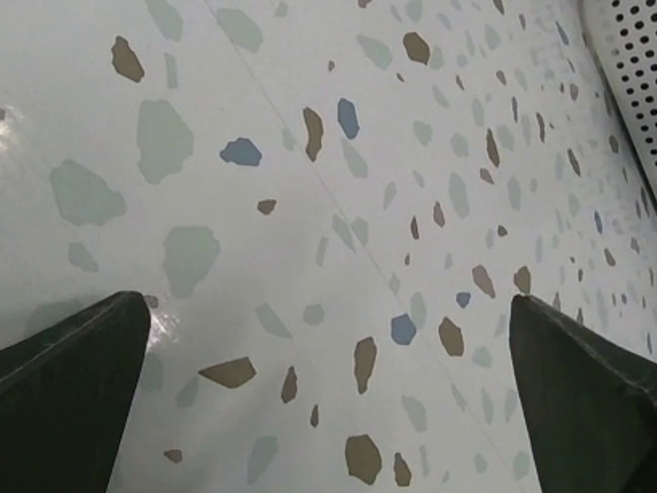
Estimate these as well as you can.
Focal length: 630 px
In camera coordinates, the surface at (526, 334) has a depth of 13.4 cm.
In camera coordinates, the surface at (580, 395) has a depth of 10.3 cm.
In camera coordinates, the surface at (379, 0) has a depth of 26.5 cm.
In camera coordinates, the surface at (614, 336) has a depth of 39.6 cm.
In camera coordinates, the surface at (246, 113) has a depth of 19.6 cm.
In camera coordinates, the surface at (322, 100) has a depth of 22.4 cm.
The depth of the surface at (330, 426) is 20.0 cm.
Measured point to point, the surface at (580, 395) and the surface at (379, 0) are 20.9 cm apart.
